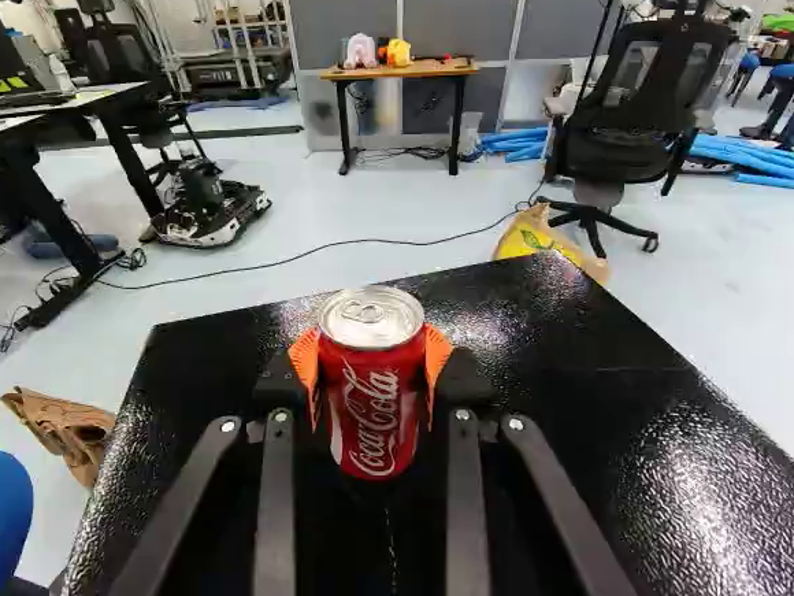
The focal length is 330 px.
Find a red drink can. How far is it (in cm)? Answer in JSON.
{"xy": [373, 339], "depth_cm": 13.9}
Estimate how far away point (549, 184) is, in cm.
233.4
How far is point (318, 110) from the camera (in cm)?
285.6
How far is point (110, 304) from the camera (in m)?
1.560
